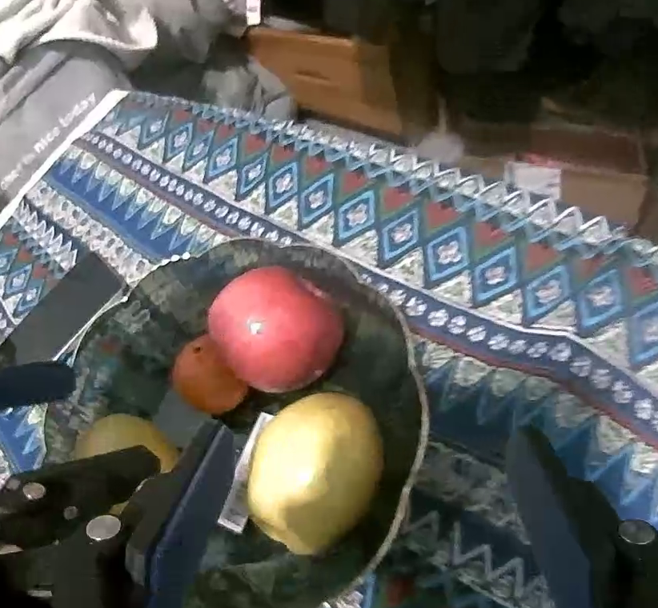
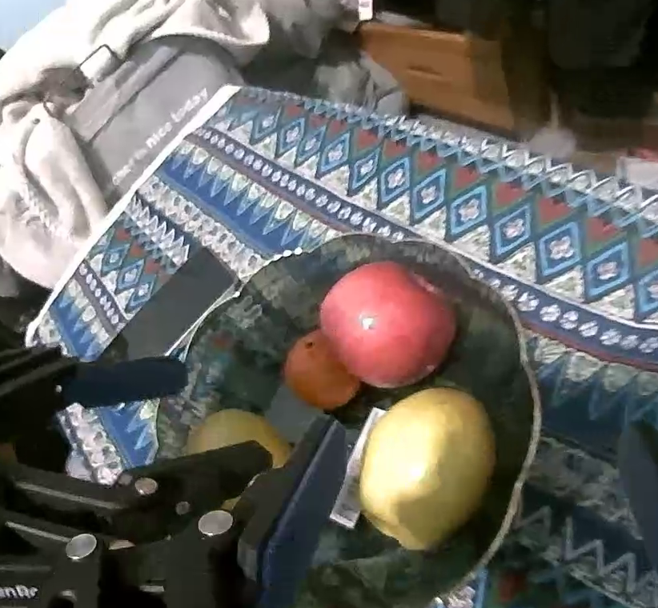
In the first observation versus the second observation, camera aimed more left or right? Right
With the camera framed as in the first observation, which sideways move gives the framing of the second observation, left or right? Left
